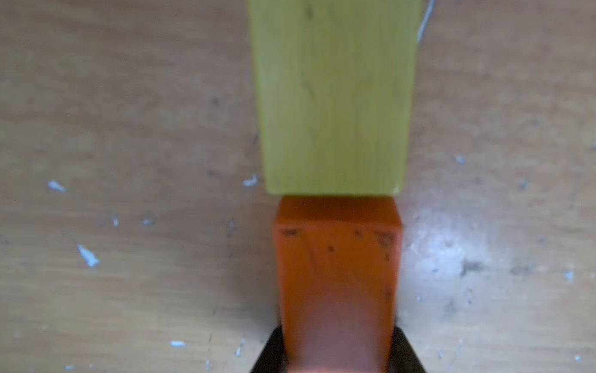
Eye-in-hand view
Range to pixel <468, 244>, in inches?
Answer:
Its depth is about 3.0in.
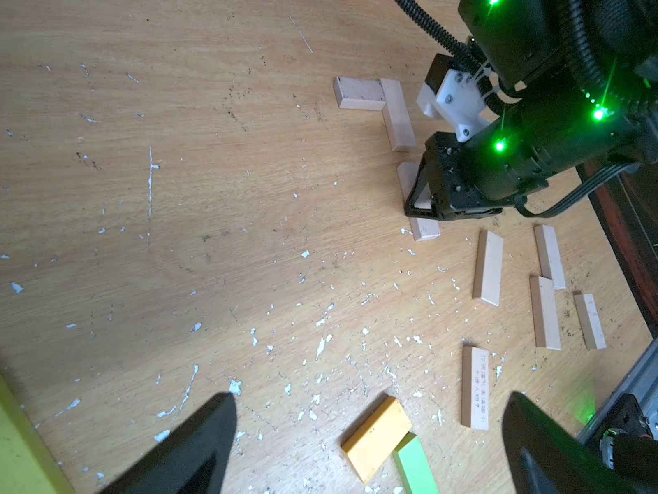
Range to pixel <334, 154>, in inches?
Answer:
Its depth is about 12.2in.
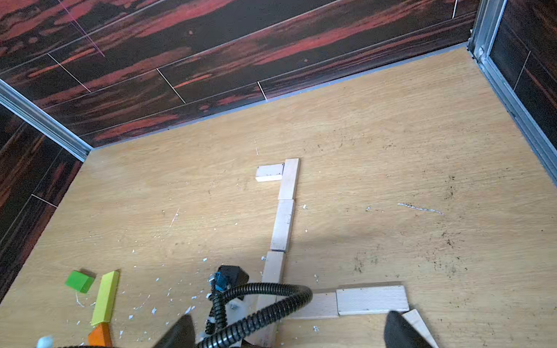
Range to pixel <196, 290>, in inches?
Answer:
Its depth is about 16.7in.
